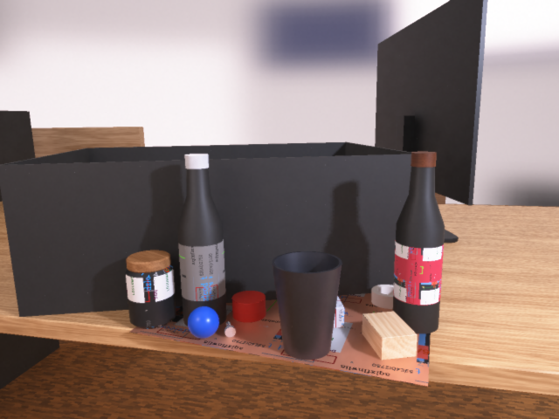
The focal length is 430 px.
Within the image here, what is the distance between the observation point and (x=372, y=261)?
681mm

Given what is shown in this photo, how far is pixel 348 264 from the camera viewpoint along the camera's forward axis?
677 mm

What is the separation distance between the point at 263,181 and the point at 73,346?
168.1 cm

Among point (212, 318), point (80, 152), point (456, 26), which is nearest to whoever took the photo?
point (212, 318)

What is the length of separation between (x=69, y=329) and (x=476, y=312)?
22.76 inches

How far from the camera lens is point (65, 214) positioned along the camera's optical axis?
1.989ft

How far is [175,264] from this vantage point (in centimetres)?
64.1

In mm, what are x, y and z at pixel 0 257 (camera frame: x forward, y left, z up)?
(915, 591, -101)

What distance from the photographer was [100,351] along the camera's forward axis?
186.1 cm

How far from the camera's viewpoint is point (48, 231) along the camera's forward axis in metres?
0.608

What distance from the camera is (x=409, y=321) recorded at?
0.560 m

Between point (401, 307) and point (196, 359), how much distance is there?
1.411 meters

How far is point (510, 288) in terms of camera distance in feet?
2.308

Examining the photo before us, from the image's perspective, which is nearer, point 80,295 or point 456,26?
point 80,295

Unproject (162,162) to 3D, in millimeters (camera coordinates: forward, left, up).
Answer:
(610, 164, 66)

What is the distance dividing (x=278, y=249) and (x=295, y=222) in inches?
1.94

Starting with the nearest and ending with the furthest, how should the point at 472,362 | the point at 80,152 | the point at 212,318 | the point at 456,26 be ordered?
the point at 472,362
the point at 212,318
the point at 456,26
the point at 80,152

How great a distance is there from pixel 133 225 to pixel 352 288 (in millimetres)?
348

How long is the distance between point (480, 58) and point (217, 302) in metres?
0.568

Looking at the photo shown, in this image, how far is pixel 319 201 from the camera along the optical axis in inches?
25.61

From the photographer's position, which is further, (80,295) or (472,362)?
(80,295)

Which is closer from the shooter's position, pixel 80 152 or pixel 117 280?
pixel 117 280

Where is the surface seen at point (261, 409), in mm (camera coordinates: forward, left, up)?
(1467, 61, -680)
